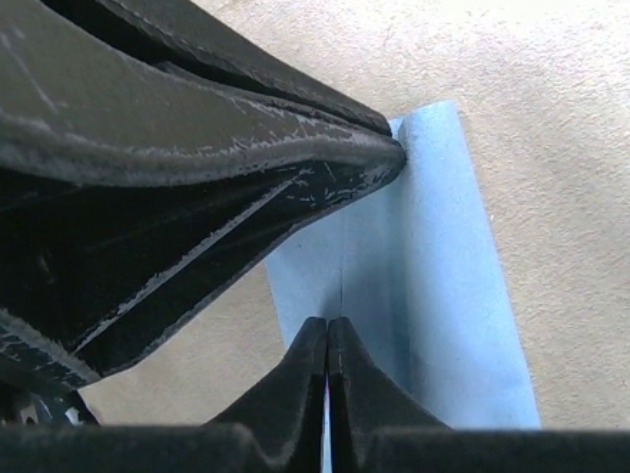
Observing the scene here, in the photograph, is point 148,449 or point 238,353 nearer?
point 148,449

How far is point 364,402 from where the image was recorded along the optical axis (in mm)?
88

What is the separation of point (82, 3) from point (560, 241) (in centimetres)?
10.6

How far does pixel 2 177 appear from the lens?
5.7 cm

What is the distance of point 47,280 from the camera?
90 mm

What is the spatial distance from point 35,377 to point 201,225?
3.7 cm

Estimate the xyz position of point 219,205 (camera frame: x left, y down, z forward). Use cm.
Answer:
(1.6, -0.5, 9.8)

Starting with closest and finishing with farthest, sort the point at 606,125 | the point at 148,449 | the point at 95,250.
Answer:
1. the point at 148,449
2. the point at 95,250
3. the point at 606,125

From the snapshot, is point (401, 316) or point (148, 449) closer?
point (148, 449)

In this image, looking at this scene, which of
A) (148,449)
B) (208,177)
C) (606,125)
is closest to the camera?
(148,449)

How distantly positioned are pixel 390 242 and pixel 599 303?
51 millimetres

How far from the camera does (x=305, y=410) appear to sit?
0.08 m

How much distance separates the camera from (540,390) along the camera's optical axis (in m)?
0.13

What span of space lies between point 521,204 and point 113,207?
89mm

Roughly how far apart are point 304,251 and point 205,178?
84 millimetres

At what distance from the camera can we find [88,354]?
0.10m

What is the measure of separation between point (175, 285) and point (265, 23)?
0.08m

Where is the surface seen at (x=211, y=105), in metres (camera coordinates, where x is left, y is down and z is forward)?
(0.014, -0.018, 0.077)

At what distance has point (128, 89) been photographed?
0.06 meters

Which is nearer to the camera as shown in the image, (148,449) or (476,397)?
(148,449)

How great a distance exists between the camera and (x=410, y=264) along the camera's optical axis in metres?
0.14

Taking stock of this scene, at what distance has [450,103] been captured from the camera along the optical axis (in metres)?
0.13

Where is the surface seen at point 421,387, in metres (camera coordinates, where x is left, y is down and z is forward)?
(-0.027, 0.038, 0.140)
